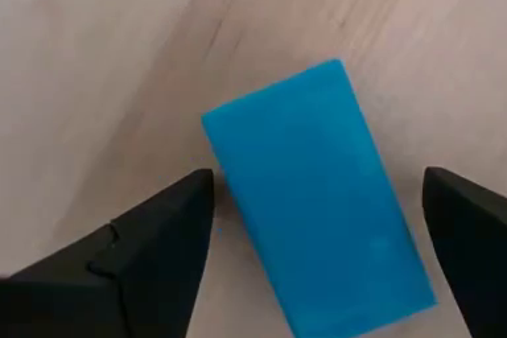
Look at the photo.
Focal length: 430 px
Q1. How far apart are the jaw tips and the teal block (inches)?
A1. 0.5

